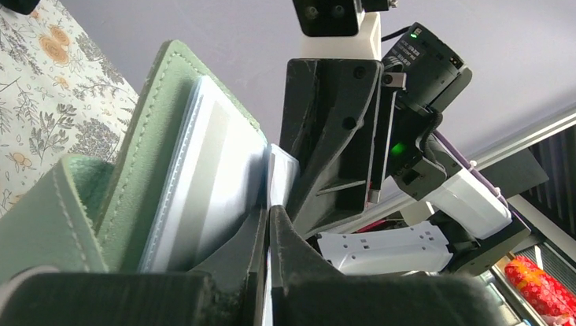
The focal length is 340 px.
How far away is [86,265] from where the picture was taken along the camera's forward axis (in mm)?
66

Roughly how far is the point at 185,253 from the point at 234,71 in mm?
561

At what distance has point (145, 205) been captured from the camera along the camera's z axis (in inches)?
3.56

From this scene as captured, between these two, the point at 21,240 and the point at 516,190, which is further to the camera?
the point at 516,190

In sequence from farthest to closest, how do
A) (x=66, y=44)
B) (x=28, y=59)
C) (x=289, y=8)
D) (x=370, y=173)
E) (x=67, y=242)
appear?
(x=289, y=8) > (x=66, y=44) > (x=28, y=59) > (x=370, y=173) > (x=67, y=242)

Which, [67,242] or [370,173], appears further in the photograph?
[370,173]

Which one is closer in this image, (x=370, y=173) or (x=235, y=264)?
(x=235, y=264)

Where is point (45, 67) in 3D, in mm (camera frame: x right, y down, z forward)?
(-281, -111, 377)

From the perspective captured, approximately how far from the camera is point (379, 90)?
21.4 cm

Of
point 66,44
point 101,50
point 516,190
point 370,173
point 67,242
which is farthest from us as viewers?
point 516,190

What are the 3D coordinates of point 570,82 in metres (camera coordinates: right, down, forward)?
(0.590, -0.169, 0.728)

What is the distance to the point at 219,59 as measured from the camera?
606 millimetres

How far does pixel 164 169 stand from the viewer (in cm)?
9.7

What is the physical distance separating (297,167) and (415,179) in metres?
0.18

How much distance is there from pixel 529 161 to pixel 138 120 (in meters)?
1.00

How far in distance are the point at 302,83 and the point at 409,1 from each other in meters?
0.47

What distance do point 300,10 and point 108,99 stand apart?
357mm

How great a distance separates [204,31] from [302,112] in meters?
0.44

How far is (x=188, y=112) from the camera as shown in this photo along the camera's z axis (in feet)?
0.34

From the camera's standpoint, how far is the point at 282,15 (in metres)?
0.59

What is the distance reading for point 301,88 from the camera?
22.1 cm

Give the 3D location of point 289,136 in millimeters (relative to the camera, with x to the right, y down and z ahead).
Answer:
(1, -16, 209)

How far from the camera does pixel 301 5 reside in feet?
0.73
